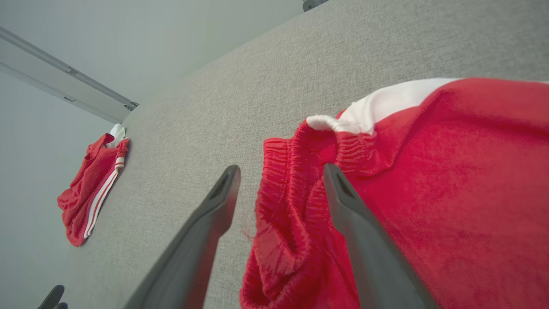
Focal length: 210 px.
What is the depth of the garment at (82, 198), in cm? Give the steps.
True size: about 20.4 cm
Edge pixels: (66, 233), (112, 135)
Size in pixels = sqrt((112 - 66)^2 + (233 - 135)^2) = 108 px
Distance from the camera = focal length * true size / size in pixels = 210 * 20.4 / 108 = 39.7 cm
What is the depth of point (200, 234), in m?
0.071
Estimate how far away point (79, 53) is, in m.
0.701
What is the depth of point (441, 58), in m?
0.145
